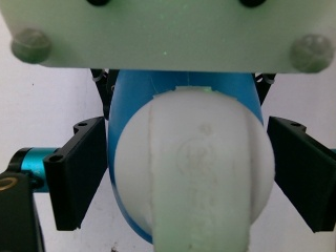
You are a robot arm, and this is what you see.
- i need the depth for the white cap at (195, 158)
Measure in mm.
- 48 mm.
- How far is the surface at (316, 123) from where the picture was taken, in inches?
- 10.5 in.
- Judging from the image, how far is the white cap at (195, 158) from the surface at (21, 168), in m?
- 0.062 m.
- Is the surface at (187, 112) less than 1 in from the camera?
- No.
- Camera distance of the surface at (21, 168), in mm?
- 75 mm.
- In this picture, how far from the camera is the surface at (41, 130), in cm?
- 27.4 cm.
